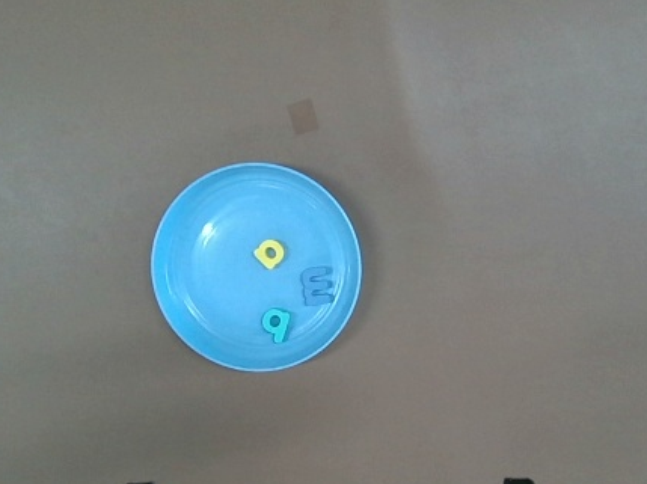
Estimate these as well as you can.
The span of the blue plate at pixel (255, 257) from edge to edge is 20 centimeters.
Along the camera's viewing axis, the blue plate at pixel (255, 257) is 57 centimeters out.
